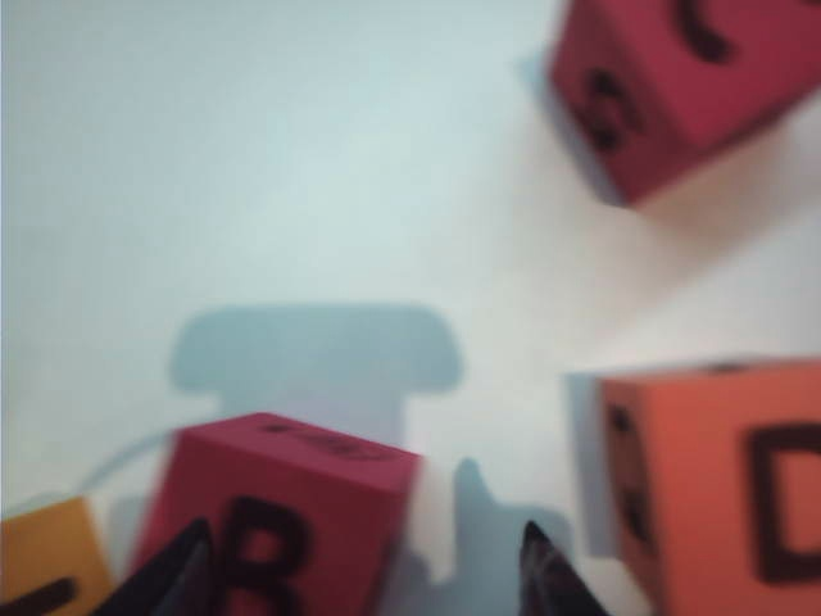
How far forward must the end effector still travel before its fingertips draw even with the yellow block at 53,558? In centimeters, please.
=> Roughly 3.9 centimeters ahead of the tips.
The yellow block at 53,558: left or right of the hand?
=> left
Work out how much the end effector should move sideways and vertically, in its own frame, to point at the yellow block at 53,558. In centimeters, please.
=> Shift 9.0 centimeters to the left and 5.6 centimeters down.
